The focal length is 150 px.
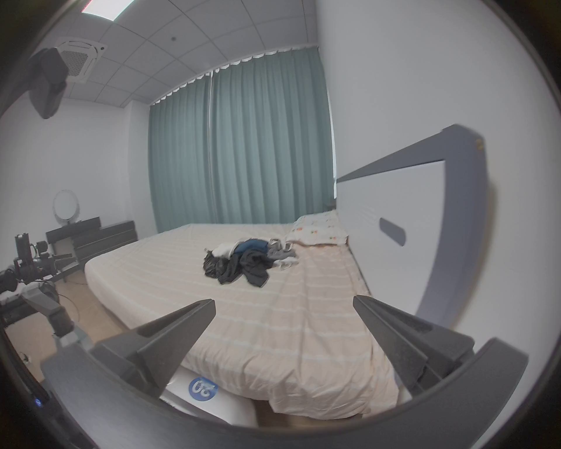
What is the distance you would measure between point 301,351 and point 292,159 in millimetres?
1890

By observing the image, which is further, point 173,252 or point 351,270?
point 173,252

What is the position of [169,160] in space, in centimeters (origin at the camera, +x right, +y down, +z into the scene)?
(-196.3, -113.8, 219.1)

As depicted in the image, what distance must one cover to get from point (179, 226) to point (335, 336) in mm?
2949

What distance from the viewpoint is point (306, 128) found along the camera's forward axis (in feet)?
5.50

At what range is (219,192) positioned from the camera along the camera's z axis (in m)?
2.13

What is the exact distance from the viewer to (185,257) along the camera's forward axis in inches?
35.39

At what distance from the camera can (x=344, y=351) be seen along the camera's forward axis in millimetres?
279

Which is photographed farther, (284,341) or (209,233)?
(209,233)

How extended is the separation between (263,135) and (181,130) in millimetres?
1514

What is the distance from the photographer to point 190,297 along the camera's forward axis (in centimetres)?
51.7

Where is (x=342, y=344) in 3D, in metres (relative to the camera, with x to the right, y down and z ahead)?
(0.157, 0.299, 0.300)

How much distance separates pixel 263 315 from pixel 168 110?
3490 millimetres

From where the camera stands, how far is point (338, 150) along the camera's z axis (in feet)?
4.10

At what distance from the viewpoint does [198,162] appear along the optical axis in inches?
81.99

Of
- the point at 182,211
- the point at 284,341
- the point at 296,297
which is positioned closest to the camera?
the point at 284,341

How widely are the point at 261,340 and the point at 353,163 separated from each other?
2.849 ft

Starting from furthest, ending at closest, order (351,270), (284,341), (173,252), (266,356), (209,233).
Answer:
(209,233) > (173,252) > (351,270) > (284,341) > (266,356)

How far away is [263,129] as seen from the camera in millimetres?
1773

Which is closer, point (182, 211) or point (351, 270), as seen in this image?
point (351, 270)

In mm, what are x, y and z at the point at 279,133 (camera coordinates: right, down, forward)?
(-12, -1160, 1754)

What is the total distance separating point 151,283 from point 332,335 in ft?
2.68

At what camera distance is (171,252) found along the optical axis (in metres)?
0.97
